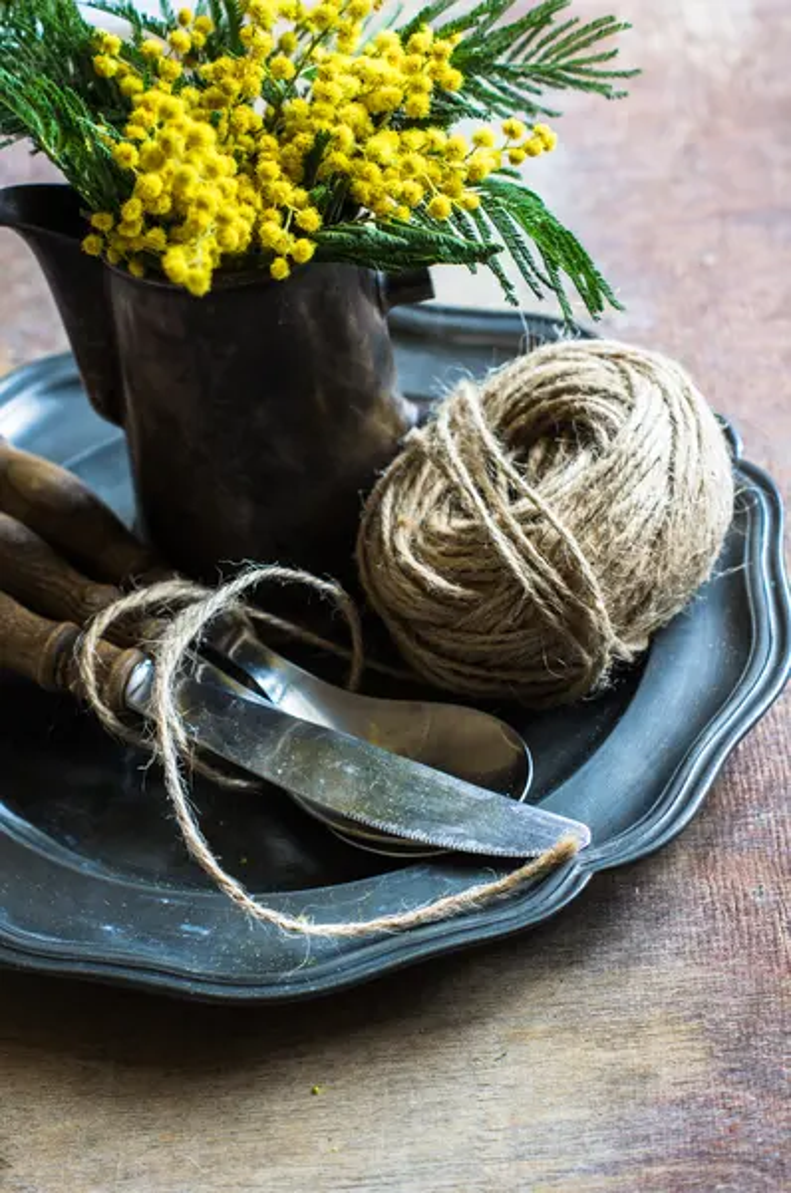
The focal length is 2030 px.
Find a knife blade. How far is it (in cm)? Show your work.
Pixel: (352, 772)
Endpoints: (130, 684), (587, 844)
Apparent size = √((587 − 130)² + (844 − 684)²) = 484 px
Physical size ≈ 10.5 cm
Depth = focal length × physical size / apparent size = 2030 × 10.5 / 484 = 44.0 cm
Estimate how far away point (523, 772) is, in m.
0.45
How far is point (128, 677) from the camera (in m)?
0.46
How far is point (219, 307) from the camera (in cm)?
43.8
